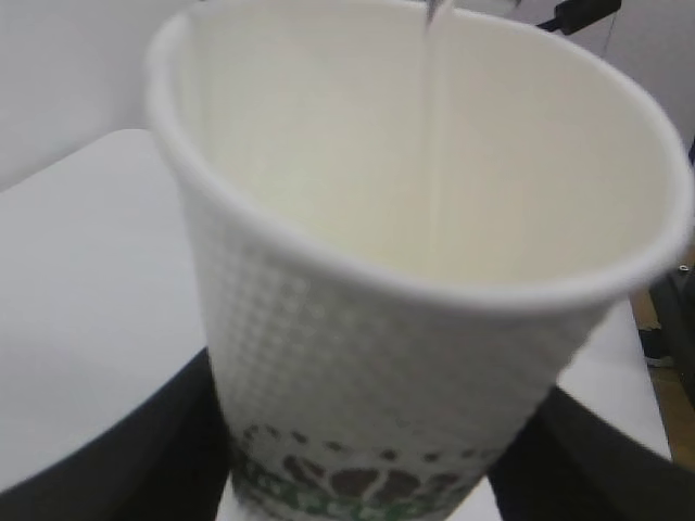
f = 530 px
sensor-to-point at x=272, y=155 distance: 11 centimeters
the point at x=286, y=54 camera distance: 10 centimeters
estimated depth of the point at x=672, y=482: 7 centimeters
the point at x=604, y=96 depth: 8 centimeters
